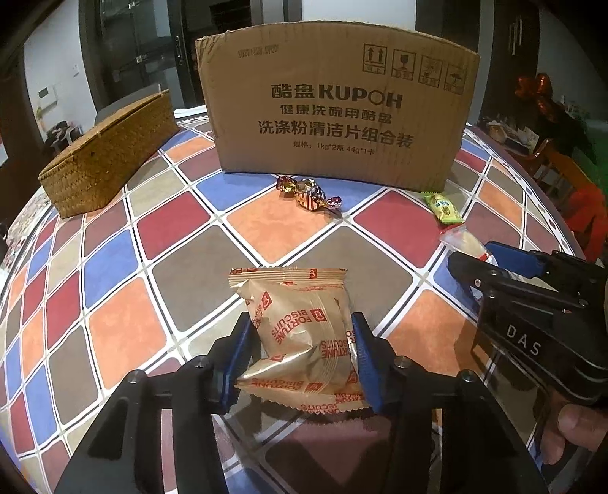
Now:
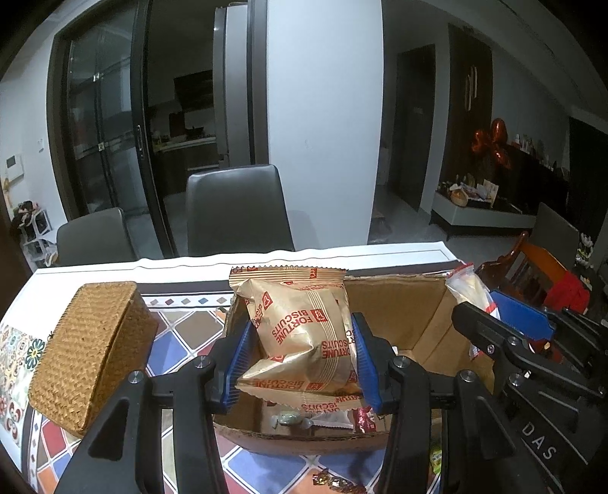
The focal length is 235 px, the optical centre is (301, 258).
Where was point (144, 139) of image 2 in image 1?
[183, 50]
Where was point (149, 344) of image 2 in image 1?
[166, 136]
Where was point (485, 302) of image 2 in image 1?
moved
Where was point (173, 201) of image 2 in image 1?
hidden
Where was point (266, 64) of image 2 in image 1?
out of view
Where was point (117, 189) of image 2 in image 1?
hidden
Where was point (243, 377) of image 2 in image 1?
on the gripper
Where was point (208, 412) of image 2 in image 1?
on the gripper
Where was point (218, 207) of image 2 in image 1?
hidden
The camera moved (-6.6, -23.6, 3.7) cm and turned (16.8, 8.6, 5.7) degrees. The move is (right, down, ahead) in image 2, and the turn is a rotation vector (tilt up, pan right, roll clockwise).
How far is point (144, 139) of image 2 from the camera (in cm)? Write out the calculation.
Match in image 1: (183, 50)
Lens distortion: too large to triangulate
Estimated depth ~ 100.1 cm
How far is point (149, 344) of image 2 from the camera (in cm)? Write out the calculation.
Match in image 1: (166, 136)
Lens distortion: too large to triangulate
Estimated depth ~ 30.4 cm
